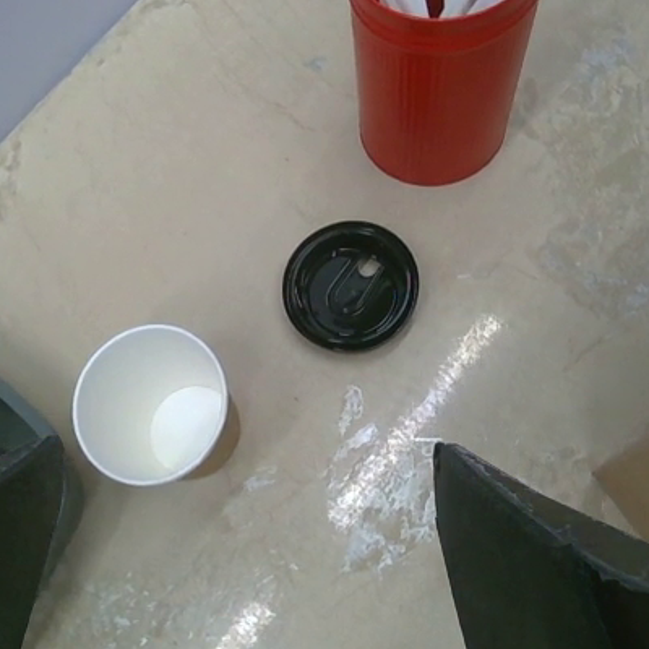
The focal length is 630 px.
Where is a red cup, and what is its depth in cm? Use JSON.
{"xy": [437, 80], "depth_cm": 35.0}
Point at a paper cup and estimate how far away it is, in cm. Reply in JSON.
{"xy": [151, 396], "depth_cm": 41.2}
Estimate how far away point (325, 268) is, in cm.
43.4
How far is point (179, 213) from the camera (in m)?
0.480
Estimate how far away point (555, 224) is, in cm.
42.8
